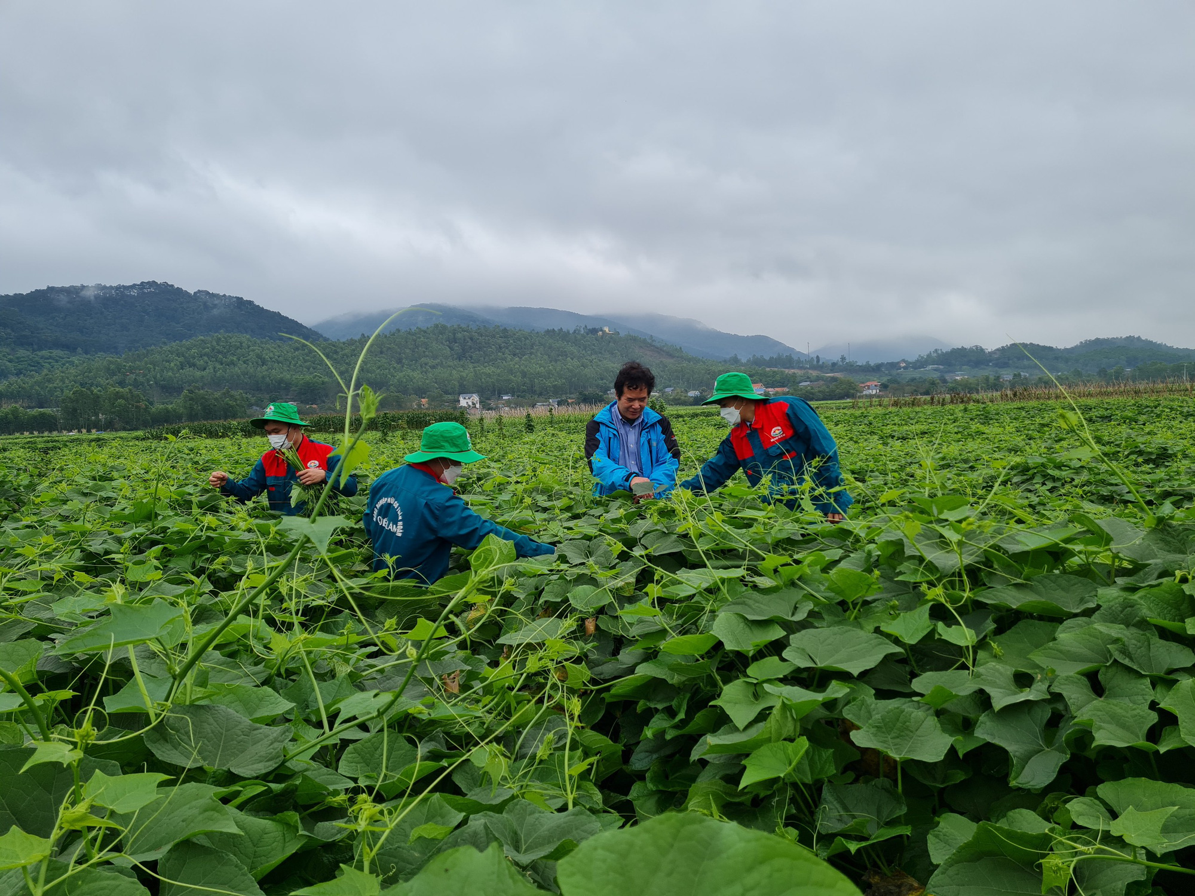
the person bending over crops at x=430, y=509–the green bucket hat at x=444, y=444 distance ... 0.30 metres
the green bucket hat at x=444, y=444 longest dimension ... 0.29 metres
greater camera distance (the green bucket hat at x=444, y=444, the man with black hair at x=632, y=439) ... The man with black hair
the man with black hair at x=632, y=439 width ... 0.54 metres
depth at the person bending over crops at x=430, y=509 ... 3.13 metres
